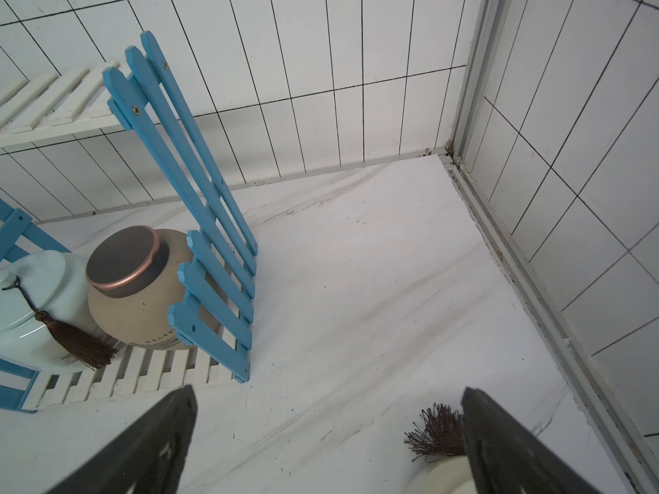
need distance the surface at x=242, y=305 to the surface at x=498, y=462 about 337 mm
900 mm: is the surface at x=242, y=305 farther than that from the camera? nope
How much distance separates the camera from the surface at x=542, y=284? about 424 mm
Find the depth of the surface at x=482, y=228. about 472 mm
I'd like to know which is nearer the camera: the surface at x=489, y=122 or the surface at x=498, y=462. the surface at x=498, y=462
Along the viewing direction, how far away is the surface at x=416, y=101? about 524 mm
